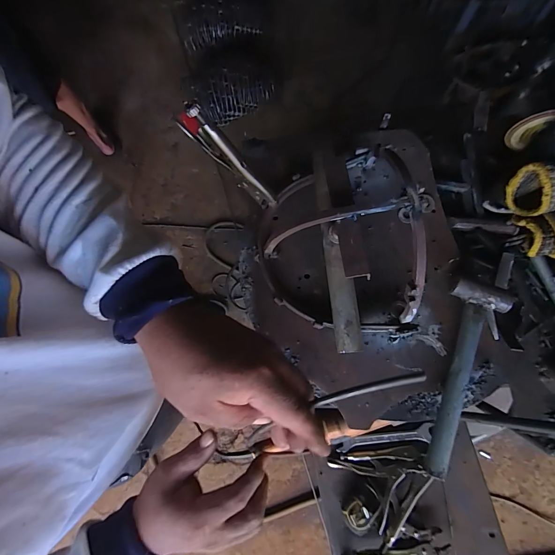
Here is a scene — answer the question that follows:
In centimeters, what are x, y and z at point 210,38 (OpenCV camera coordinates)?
(-32.0, -113.9, 158.5)

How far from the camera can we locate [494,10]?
4.739 feet

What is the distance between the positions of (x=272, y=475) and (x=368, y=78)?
174.8 centimetres

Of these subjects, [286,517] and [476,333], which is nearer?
[476,333]

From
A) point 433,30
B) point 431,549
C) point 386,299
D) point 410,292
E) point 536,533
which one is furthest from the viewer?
point 433,30

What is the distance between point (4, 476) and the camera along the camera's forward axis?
0.606 ft

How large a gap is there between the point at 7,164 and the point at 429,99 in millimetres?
1808

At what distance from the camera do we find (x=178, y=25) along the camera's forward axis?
1.544m

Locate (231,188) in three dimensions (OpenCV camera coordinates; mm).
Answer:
(-195, -375, 1404)

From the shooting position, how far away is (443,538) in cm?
61.5

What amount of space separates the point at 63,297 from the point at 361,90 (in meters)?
1.736

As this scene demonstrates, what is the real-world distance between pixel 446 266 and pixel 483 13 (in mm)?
1635

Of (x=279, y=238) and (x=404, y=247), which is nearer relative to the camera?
(x=279, y=238)

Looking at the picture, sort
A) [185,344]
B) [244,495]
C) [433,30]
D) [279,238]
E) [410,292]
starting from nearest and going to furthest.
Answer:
[185,344], [244,495], [410,292], [279,238], [433,30]

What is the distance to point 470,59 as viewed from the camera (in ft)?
4.849

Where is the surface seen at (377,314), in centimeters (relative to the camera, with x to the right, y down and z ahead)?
(13.6, 5.0, 45.1)

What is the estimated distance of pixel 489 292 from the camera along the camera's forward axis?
42.8cm

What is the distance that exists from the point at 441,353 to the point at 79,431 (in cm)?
40.5

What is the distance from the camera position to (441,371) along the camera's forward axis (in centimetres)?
42.7

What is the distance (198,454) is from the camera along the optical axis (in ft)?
1.001

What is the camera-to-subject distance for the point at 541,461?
1.147 m

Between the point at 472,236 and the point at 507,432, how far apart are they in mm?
1046
